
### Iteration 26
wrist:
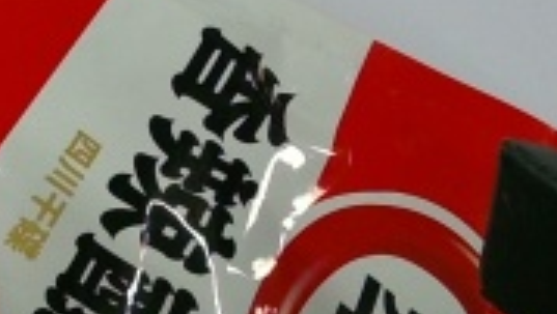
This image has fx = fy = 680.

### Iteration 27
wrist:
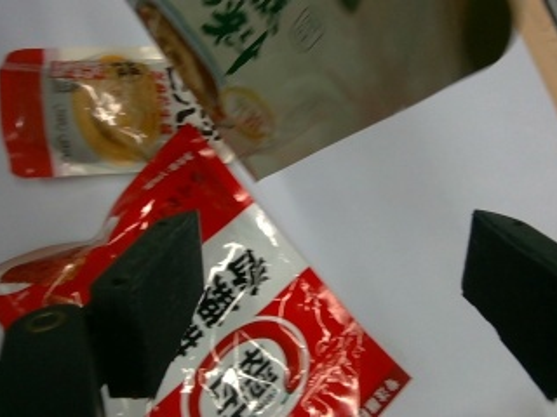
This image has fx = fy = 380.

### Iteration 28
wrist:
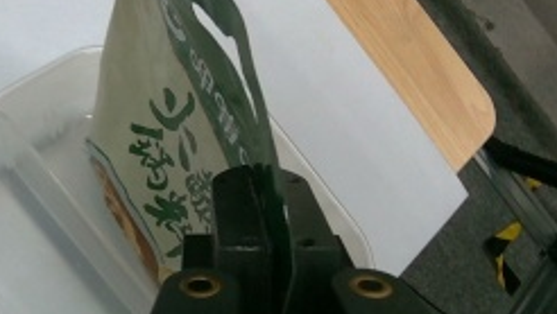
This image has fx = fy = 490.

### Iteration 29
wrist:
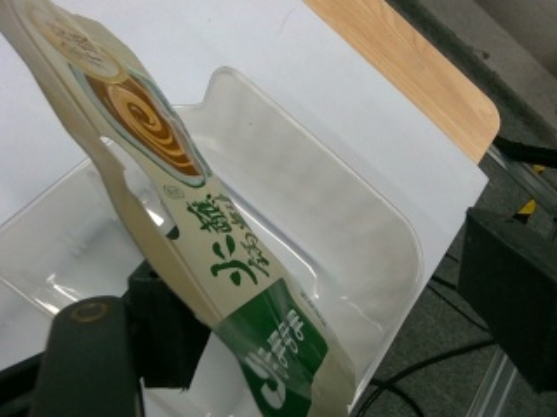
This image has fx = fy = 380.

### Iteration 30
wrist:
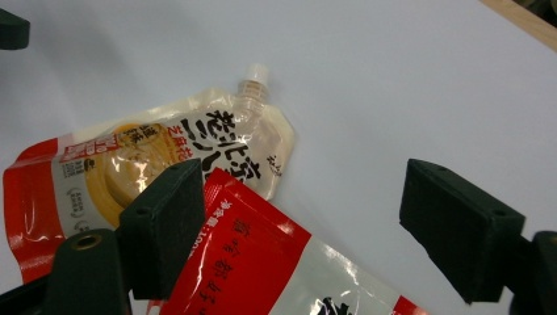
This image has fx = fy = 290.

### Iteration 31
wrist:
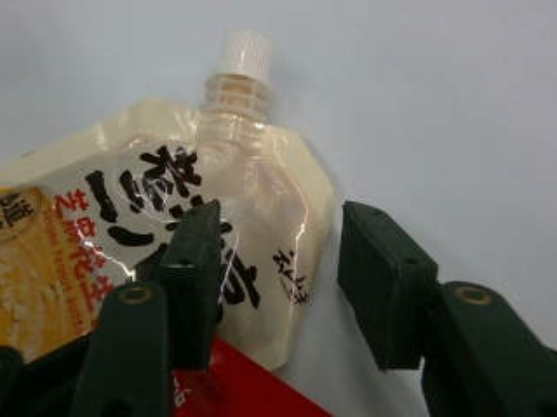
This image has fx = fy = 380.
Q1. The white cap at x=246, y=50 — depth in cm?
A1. 11.6

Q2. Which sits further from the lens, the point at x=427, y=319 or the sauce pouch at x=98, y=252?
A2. sauce pouch at x=98, y=252

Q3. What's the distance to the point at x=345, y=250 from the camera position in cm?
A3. 9.8

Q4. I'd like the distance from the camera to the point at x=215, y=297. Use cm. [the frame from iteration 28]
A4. 6.8

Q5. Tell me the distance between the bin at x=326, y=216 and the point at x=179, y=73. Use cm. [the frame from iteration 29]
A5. 14.3

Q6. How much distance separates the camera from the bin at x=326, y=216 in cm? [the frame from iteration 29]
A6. 18.9

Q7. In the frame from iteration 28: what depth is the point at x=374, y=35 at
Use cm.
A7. 35.7

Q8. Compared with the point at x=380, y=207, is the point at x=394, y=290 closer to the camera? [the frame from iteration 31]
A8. Yes.

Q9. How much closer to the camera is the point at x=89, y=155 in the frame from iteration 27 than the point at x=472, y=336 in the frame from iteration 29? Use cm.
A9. 69.4

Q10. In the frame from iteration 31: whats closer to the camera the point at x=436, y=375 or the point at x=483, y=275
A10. point at x=436, y=375

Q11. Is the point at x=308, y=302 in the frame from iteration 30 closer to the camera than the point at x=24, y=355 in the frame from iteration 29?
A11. Yes.

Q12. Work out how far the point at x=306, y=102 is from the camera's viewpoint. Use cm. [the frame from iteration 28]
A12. 29.5

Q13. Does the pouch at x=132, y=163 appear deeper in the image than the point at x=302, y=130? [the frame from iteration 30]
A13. No.

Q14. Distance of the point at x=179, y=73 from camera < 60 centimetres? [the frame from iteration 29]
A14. Yes.

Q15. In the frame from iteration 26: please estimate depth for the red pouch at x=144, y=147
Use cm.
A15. 13.0

